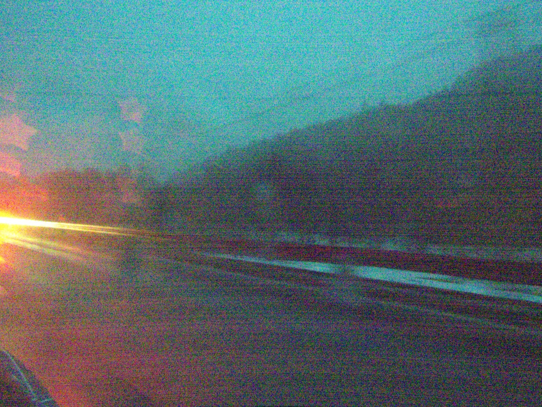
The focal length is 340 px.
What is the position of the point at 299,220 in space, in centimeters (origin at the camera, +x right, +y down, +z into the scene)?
(515, 286, 5918)

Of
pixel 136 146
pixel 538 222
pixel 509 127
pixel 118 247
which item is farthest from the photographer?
pixel 538 222

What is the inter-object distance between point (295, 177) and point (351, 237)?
26059mm

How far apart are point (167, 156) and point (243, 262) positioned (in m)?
42.2

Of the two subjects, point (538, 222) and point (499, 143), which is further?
point (538, 222)

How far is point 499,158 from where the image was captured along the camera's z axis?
9198 millimetres

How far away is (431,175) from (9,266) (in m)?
68.8

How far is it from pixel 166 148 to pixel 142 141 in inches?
18.2

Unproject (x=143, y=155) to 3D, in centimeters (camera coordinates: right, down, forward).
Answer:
(-130, -48, 353)

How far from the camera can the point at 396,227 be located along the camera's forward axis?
6684 cm

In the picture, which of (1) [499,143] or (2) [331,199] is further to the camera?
(2) [331,199]

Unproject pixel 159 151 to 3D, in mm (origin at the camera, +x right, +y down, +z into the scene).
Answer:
(-1076, -491, 3335)

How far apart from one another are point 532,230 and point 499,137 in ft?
221

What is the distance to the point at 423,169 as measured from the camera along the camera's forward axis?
66028 millimetres

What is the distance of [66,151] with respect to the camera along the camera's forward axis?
3801mm

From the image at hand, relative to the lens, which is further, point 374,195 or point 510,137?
point 374,195

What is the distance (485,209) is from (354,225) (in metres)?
26.6

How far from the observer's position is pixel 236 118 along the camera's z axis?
88.7 inches

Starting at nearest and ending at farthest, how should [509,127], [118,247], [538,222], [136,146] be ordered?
1. [136,146]
2. [509,127]
3. [118,247]
4. [538,222]

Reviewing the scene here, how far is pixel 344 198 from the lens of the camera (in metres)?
75.3

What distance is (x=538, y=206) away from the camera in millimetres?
61863

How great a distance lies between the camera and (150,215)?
261 ft

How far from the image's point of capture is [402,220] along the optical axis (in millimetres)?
64302
